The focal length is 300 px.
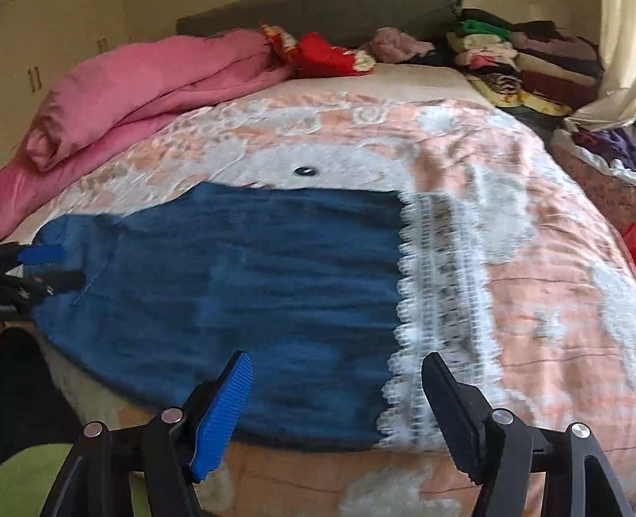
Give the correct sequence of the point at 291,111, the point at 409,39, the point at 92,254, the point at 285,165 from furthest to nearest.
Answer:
the point at 409,39, the point at 291,111, the point at 285,165, the point at 92,254

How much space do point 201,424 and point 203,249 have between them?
0.20m

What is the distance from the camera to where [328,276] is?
8.42 inches

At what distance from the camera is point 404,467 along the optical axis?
5.07 inches

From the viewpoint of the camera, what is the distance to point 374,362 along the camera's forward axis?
6.45 inches

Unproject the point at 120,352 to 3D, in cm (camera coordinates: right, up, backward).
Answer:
(-16.4, -7.2, -19.3)

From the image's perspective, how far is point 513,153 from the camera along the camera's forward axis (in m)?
0.36

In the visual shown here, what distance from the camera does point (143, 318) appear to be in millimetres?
212

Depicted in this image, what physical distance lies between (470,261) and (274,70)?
1.11 meters

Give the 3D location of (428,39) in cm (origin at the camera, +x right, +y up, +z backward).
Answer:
(66.4, 142.3, -140.2)

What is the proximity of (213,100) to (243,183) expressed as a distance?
2.077 ft

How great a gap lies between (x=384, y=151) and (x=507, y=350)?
1.028ft

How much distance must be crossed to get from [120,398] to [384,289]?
8.92 inches

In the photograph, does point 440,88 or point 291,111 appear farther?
point 440,88

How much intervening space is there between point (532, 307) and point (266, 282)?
20.7 cm

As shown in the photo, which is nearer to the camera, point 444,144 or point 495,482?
point 495,482

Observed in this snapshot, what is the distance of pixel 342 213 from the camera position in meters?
0.26

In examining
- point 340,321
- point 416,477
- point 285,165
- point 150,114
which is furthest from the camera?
point 150,114

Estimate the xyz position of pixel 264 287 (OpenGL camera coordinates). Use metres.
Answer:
(-0.040, -0.021, -0.216)

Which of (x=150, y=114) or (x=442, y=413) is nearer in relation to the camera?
(x=442, y=413)

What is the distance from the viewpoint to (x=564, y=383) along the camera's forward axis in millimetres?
134

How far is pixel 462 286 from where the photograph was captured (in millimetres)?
184

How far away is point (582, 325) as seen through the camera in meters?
0.16
